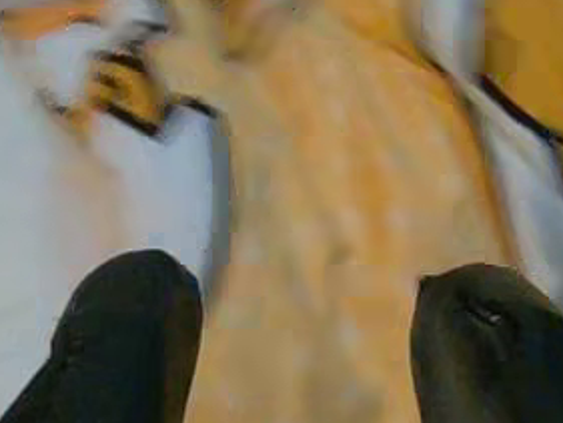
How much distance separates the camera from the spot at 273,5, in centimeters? That's 45 centimeters.
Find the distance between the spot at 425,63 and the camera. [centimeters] Roughly 39 centimeters from the viewpoint.
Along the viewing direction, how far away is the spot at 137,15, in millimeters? 397 millimeters.
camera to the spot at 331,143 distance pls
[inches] Roughly 15 inches.
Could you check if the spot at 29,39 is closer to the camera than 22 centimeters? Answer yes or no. no
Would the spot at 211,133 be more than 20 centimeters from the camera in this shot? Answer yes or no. yes
